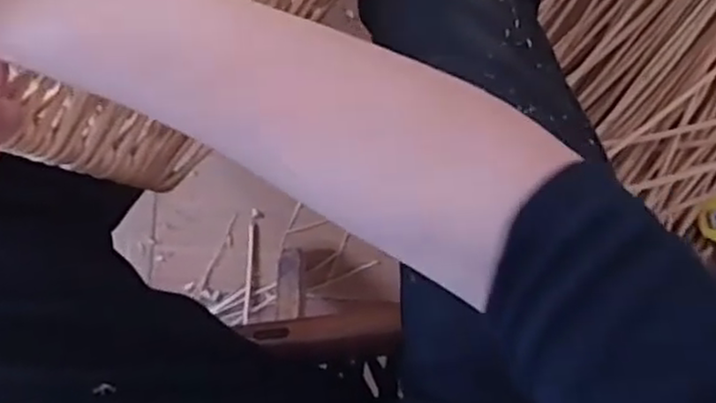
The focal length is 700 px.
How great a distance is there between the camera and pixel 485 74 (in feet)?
1.378

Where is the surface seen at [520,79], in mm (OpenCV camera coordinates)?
(101, -75, 422)

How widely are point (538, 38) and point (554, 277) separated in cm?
24.9

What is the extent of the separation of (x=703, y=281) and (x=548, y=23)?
57.5 centimetres

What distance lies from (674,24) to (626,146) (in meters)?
0.136

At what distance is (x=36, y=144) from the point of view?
0.435 metres

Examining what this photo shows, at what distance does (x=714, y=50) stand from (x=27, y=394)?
2.058ft

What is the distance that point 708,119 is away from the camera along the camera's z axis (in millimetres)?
676

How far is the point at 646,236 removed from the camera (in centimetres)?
23.7

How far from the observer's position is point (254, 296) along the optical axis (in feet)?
2.721

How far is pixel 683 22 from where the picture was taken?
0.661 m

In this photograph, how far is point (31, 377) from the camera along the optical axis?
42.3 cm

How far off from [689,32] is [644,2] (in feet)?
0.199

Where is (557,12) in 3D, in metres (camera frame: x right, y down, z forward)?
(0.220, -0.208, 0.741)

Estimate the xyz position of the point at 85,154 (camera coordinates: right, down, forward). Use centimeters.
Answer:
(-16.2, -3.0, 46.4)

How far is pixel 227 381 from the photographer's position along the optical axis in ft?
1.664

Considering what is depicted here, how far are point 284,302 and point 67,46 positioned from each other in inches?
20.97

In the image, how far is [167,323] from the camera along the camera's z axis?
1.617 ft
